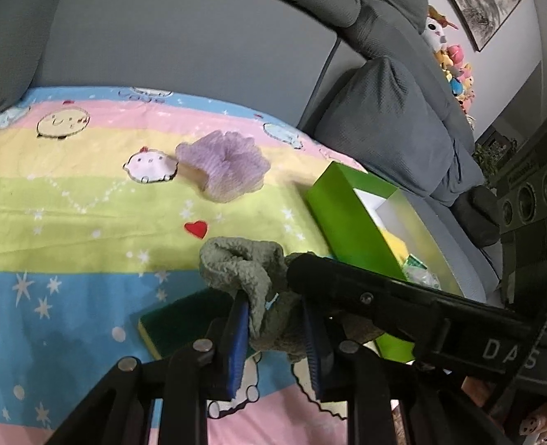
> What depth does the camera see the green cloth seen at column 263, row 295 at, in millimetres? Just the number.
110
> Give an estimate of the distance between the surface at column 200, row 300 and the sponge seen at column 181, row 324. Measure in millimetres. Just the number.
24
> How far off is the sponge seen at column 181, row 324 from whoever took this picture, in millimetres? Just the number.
149
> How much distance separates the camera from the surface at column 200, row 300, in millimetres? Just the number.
168
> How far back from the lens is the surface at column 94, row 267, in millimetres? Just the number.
170
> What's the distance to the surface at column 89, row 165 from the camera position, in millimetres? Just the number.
234
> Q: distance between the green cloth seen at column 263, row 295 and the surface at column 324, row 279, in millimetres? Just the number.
28
